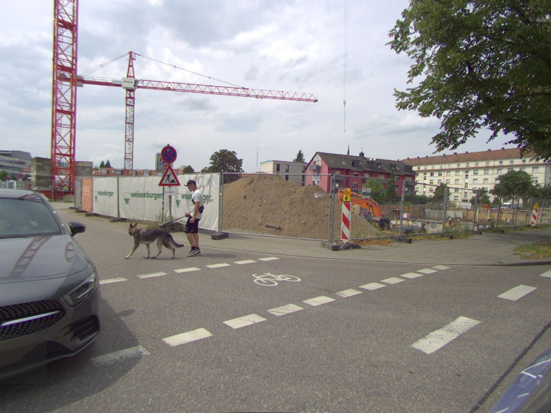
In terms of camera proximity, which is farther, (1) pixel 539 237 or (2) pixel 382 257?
(1) pixel 539 237

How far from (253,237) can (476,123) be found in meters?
12.5

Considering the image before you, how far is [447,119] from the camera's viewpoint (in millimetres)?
14965

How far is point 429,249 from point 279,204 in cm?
765

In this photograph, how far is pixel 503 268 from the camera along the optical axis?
26.1 ft

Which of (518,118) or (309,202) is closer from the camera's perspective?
(518,118)

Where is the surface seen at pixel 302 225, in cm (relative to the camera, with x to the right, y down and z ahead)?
(119, 83, 1534)

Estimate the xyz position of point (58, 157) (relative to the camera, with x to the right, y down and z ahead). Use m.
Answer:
(-23.94, -5.14, 36.34)

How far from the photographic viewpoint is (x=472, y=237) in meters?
13.8

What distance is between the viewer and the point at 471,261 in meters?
8.50

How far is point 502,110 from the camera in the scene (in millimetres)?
13826

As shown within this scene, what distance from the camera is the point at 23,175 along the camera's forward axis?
136 feet

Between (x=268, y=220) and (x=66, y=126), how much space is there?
3302 centimetres

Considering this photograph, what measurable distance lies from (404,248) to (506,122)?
7.82 metres

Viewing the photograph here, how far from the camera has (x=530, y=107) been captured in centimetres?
1466

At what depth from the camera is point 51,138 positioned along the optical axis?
118 ft

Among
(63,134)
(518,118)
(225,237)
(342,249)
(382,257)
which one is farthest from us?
(63,134)

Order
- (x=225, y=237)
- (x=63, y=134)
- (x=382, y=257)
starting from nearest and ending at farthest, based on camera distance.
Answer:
1. (x=382, y=257)
2. (x=225, y=237)
3. (x=63, y=134)

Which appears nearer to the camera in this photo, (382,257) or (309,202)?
(382,257)

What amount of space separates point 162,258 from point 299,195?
10375 mm

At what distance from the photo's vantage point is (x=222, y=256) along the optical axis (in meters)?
7.76

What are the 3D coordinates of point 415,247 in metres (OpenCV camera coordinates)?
(4.00, 1.14, 10.06)

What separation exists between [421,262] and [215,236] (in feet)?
18.5
